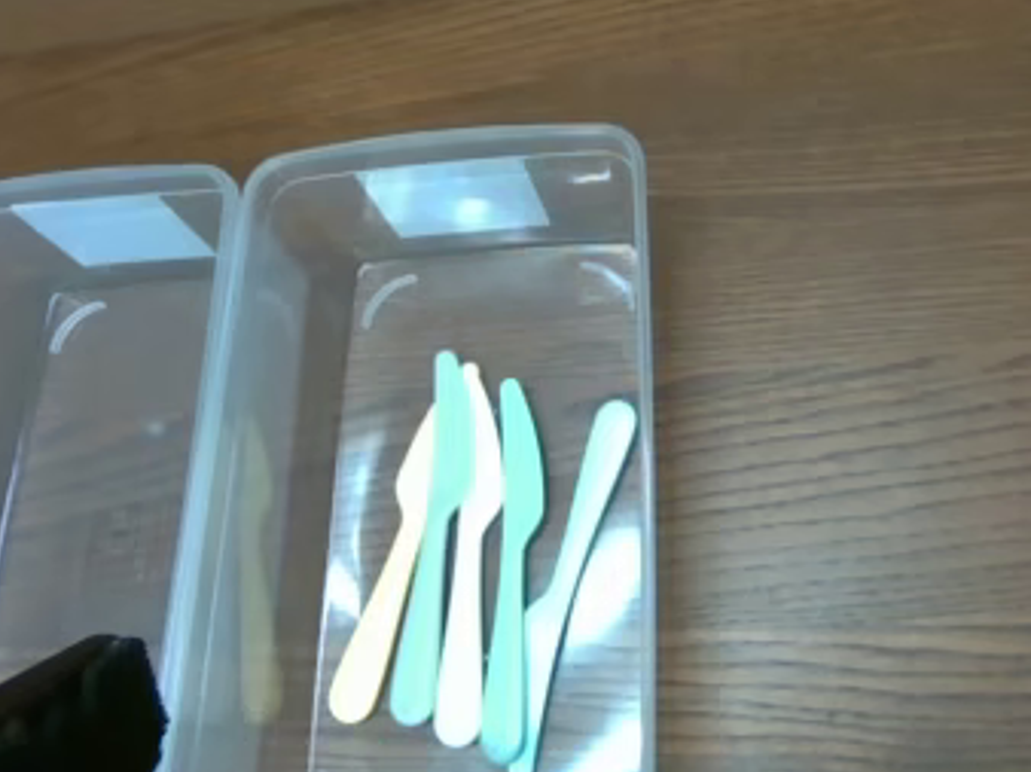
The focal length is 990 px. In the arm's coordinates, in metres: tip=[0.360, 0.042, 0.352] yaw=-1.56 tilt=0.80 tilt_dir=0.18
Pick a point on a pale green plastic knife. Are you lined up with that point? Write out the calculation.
Pale green plastic knife: pixel (504, 727)
Going straight down, the gripper lands at: (749, 680)
Offset right in the image: about -0.106 m
Offset up in the image: about -0.021 m
Image right, in the arm's axes = (cos(yaw), sin(yaw)) = (cos(-1.56), sin(-1.56)) = (0.011, -1.000)
Image up, in the arm's axes = (-sin(yaw), cos(yaw)) = (1.000, 0.011)
Move = offset right * image right + offset up * image up = -0.106 * (0.011, -1.000) + (-0.021) * (1.000, 0.011) = (-0.022, 0.106) m
Target = tip + move = (0.360, 0.042) + (-0.022, 0.106) = (0.338, 0.148) m
Length of the move = sqrt((-0.022)^2 + 0.106^2) = 0.108 m
Lined up (within 0.02 m)? 0.108 >= 0.02, so no
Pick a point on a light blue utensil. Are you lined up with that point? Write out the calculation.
Light blue utensil: pixel (416, 666)
Going straight down, the gripper lands at: (749, 680)
Offset right in the image: about -0.152 m
Offset up in the image: about 0.004 m
Image right, in the arm's axes = (cos(yaw), sin(yaw)) = (cos(-1.56), sin(-1.56)) = (0.011, -1.000)
Image up, in the arm's axes = (-sin(yaw), cos(yaw)) = (1.000, 0.011)
Move = offset right * image right + offset up * image up = -0.152 * (0.011, -1.000) + 0.004 * (1.000, 0.011) = (0.002, 0.152) m
Target = tip + move = (0.360, 0.042) + (0.002, 0.152) = (0.362, 0.194) m
Length of the move = sqrt(0.002^2 + 0.152^2) = 0.152 m
Lined up (within 0.02 m)? 0.152 >= 0.02, so no
